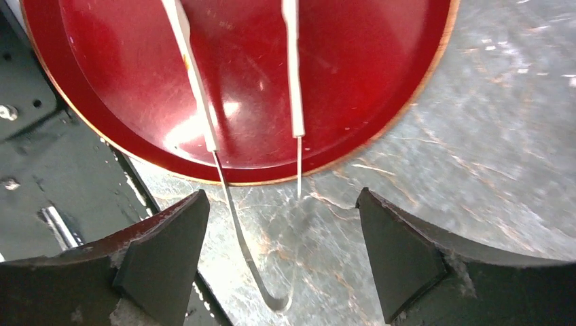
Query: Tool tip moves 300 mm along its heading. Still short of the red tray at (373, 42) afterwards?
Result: No
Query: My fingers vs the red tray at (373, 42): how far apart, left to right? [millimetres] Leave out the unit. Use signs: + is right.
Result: 67
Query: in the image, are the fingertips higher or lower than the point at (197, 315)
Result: Higher
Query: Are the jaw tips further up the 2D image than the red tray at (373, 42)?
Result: No
